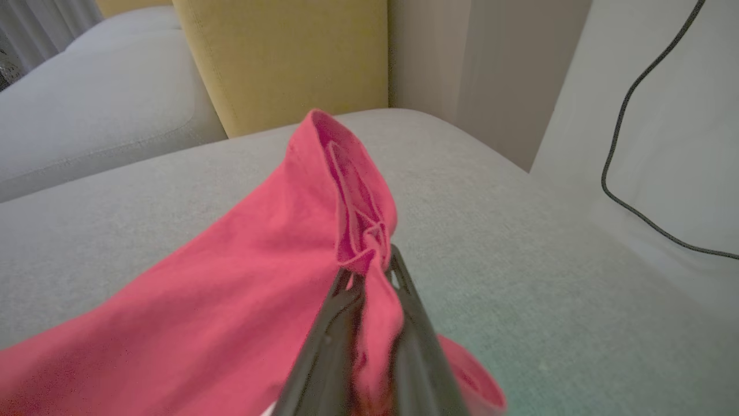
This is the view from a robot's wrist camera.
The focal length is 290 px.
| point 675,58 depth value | 0.364 metres |
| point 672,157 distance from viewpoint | 0.404 metres |
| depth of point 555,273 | 0.185 metres |
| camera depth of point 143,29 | 1.219 metres |
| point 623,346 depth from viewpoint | 0.152 metres |
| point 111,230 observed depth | 0.223 metres |
